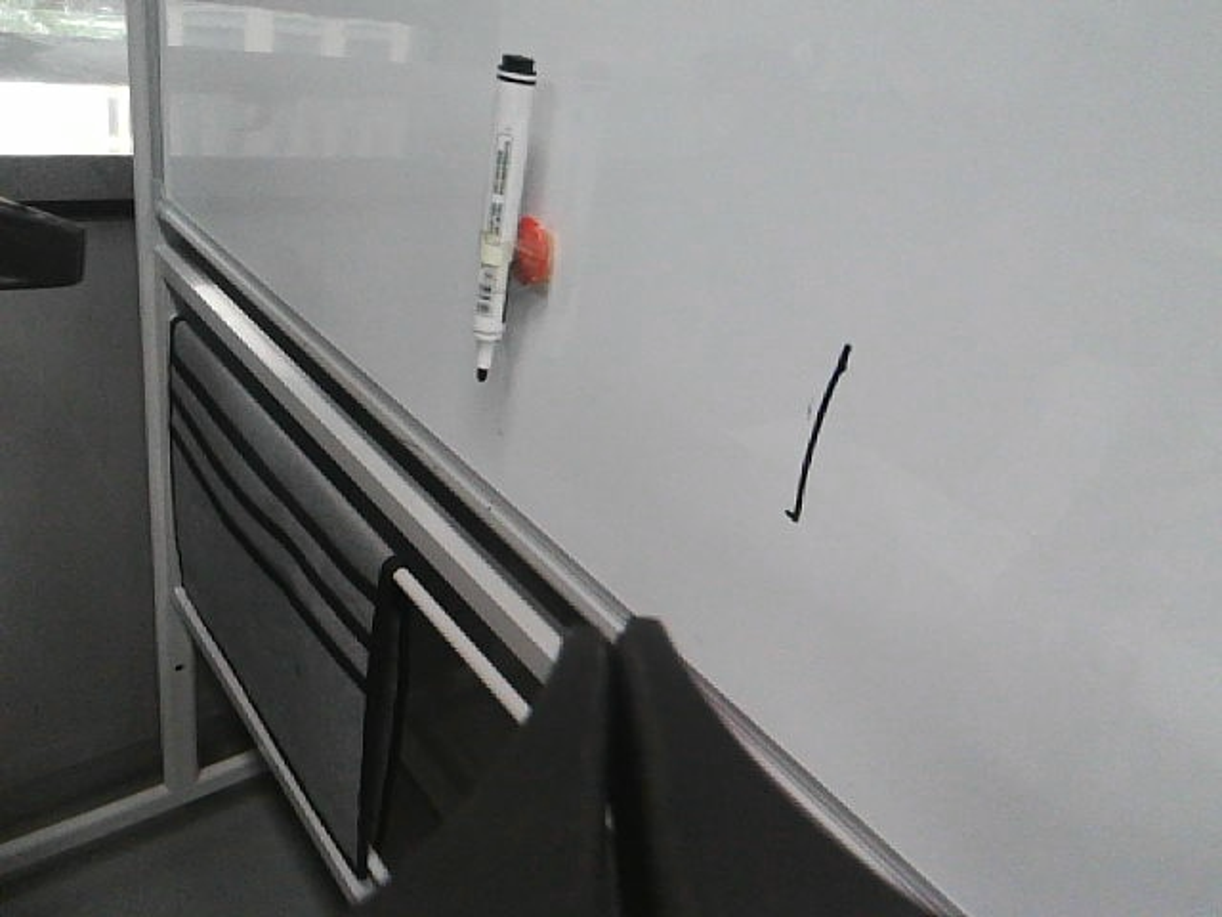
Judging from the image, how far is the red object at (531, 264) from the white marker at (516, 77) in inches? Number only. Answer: 2.9
